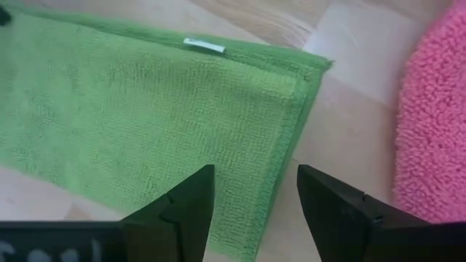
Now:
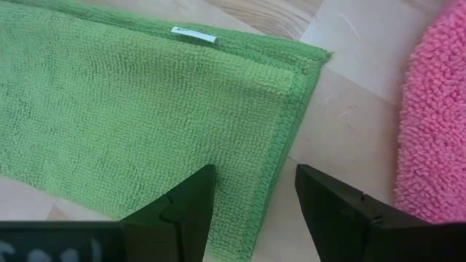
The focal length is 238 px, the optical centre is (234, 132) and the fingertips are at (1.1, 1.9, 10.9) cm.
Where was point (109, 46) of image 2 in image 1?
[127, 55]
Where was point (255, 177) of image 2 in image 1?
[259, 178]
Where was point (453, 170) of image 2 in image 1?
[447, 171]
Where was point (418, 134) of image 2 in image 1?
[413, 136]
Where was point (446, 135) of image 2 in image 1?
[440, 138]
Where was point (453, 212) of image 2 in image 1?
[448, 211]
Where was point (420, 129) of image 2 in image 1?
[415, 132]
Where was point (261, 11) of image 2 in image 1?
[265, 22]
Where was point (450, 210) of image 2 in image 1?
[444, 209]
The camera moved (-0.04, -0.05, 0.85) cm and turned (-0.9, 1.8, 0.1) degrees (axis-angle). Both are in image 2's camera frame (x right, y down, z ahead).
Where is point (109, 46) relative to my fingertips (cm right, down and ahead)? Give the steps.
Same point in image 1: (127, 55)
Lens distortion: small
With the camera's turn undone = (127, 55) rotated by (0.9, -1.8, -0.1) degrees = (117, 50)
Shift in x = 117 − 109 = 8 px, too small to triangulate
Depth ≈ 12.0 cm
Right of the camera = (x − centre x) × depth ÷ focal length = (109 − 234) × 12.0 ÷ 238 = -6.3 cm
Down from the camera = (y − centre y) × depth ÷ focal length = (46 − 132) × 12.0 ÷ 238 = -4.3 cm
Offset = (right, down, depth) − fingertips = (-6.3, -4.3, 12.0) − (1.1, 1.9, 10.9) = (-7.4, -6.2, 1.1) cm
Would the fingertips close on that exact spot? no
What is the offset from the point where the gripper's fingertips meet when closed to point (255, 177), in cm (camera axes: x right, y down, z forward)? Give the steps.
Same point in image 1: (259, 178)
Lens distortion: small
With the camera's turn undone = (259, 178) rotated by (0.9, -1.8, -0.1) degrees = (251, 174)
Shift in x = 251 − 255 = -4 px, too small to triangulate
Depth ≈ 11.1 cm
Right of the camera = (x − centre x) × depth ÷ focal length = (255 − 234) × 11.1 ÷ 238 = 1.0 cm
Down from the camera = (y − centre y) × depth ÷ focal length = (177 − 132) × 11.1 ÷ 238 = 2.1 cm
Offset = (right, down, depth) − fingertips = (1.0, 2.1, 11.1) − (1.1, 1.9, 10.9) = (-0.1, 0.2, 0.2) cm
Would the fingertips close on that exact spot? yes
